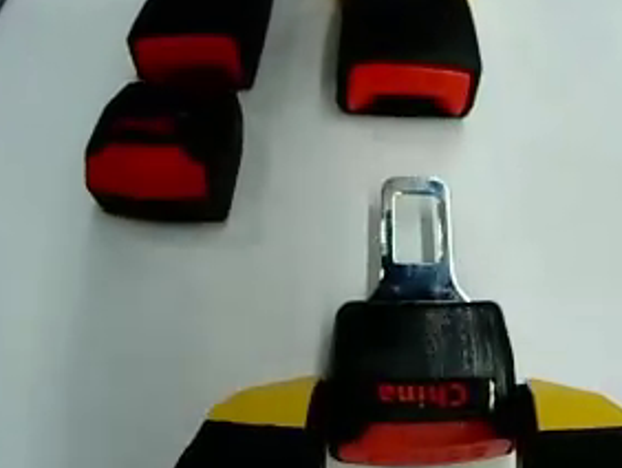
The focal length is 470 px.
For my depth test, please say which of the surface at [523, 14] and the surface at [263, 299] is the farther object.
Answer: I think the surface at [523, 14].
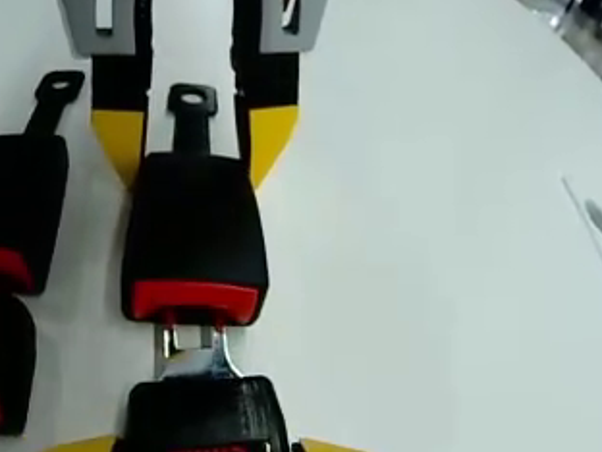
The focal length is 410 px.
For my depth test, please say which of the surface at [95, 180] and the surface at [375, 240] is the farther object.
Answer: I think the surface at [375, 240].
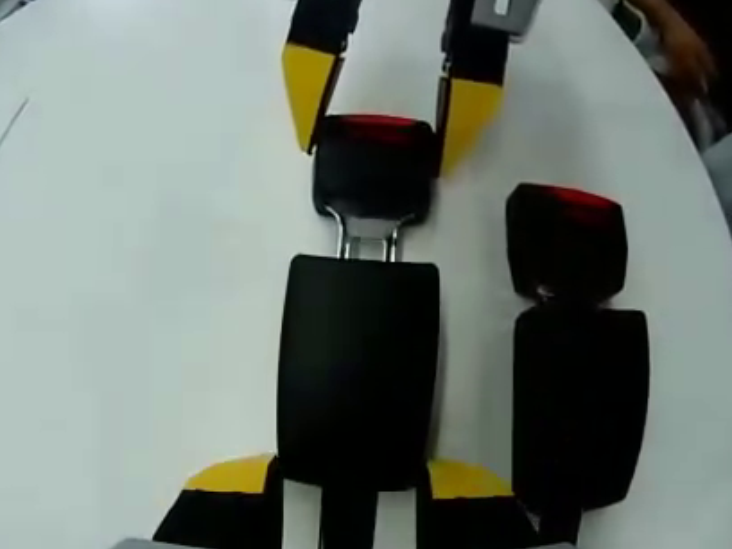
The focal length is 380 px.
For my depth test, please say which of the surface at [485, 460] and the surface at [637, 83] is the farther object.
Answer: I think the surface at [637, 83].
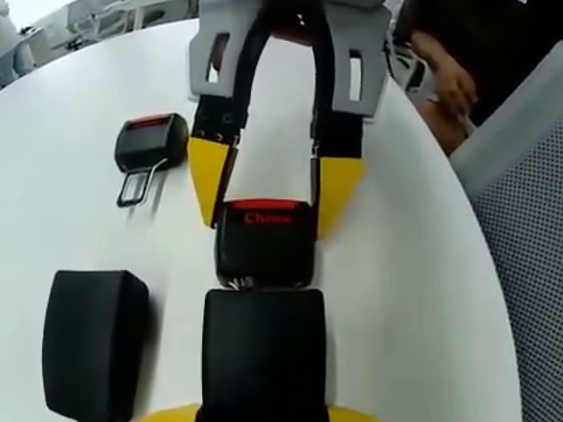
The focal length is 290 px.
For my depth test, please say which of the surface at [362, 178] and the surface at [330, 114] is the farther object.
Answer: I think the surface at [362, 178].
